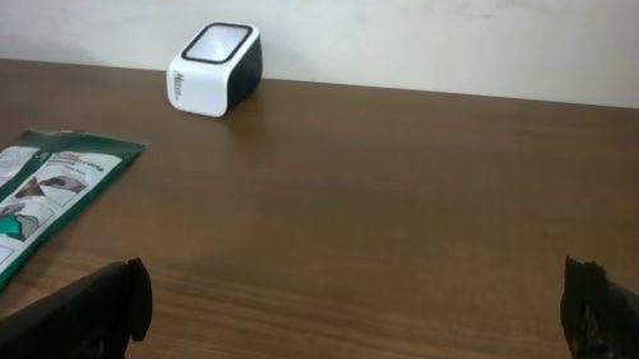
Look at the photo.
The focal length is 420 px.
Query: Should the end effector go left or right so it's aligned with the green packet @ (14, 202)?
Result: left
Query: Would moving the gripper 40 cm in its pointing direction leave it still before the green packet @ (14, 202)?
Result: no
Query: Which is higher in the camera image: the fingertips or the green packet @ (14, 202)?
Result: the green packet @ (14, 202)
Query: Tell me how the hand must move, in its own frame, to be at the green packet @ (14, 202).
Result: left 28.2 cm, then down 12.7 cm, then forward 22.3 cm
